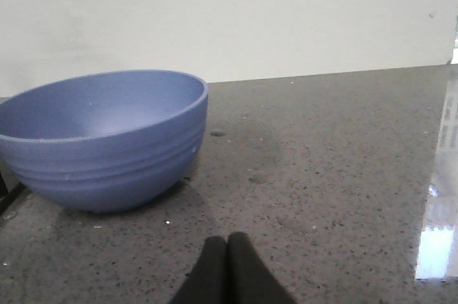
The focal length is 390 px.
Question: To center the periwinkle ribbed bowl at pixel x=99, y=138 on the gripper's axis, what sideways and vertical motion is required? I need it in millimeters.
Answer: For a straight-on approach to the periwinkle ribbed bowl at pixel x=99, y=138, shift the end effector 67 mm left and 8 mm up.

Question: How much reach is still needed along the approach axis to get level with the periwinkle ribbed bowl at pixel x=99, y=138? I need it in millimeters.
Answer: The axial distance from the jaws to the periwinkle ribbed bowl at pixel x=99, y=138 is 98 mm.

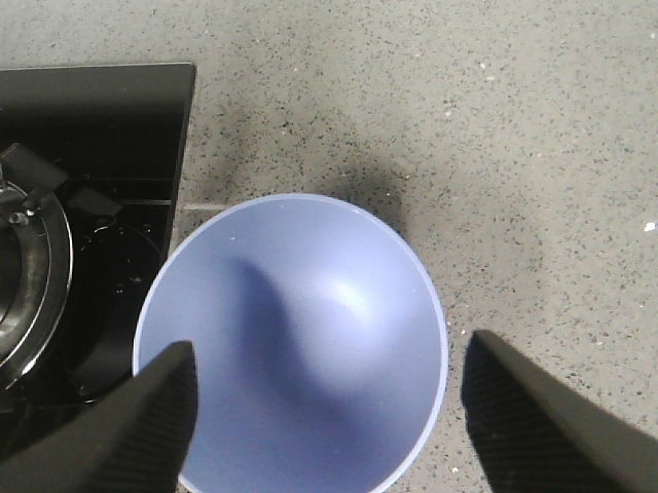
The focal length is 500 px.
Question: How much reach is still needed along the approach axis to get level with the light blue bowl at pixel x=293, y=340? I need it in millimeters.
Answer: The axial distance from the jaws to the light blue bowl at pixel x=293, y=340 is 161 mm.

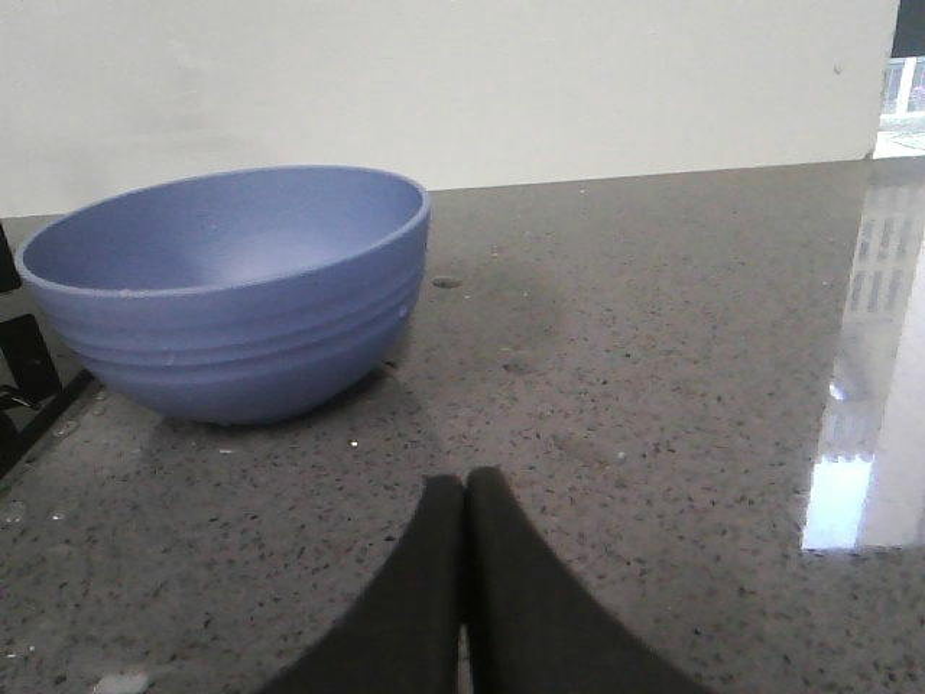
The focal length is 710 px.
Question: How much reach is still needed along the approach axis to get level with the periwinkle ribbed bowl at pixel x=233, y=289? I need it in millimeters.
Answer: The axial distance from the jaws to the periwinkle ribbed bowl at pixel x=233, y=289 is 98 mm.

